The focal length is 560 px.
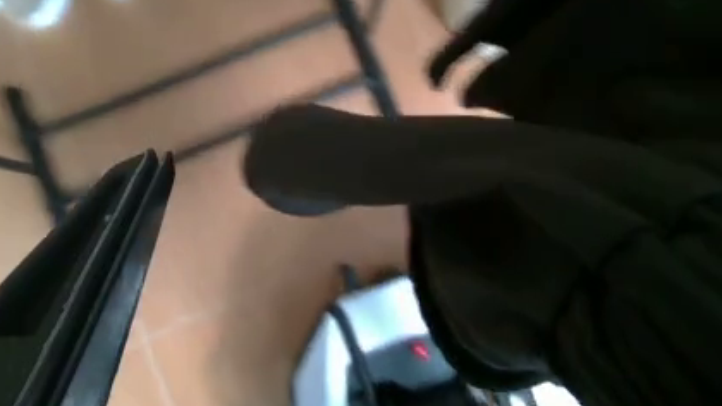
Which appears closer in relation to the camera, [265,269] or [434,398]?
[434,398]

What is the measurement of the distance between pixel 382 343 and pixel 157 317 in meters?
0.511

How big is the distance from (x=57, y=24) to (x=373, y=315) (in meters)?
0.924

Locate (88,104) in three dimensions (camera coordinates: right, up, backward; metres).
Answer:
(-0.589, 0.215, -1.187)

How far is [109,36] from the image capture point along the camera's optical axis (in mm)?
1198

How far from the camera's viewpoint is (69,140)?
46.44 inches

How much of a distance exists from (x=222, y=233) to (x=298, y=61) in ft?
1.347

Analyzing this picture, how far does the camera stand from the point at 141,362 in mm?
1164

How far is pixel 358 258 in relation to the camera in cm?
122.7

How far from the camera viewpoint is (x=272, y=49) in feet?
4.037

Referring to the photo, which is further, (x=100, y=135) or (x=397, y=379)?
(x=100, y=135)

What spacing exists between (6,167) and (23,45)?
33.9 centimetres

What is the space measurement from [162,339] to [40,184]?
412 mm

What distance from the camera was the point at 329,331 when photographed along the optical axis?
954mm

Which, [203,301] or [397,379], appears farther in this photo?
[203,301]

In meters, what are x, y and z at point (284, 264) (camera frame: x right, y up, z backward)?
(-0.164, -0.130, -1.211)

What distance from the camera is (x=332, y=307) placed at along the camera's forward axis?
96.6 cm

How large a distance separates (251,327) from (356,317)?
330 millimetres

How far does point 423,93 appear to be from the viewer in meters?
1.258

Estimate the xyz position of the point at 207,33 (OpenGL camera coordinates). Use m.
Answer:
(-0.338, 0.374, -1.219)

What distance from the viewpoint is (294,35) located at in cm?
123.7
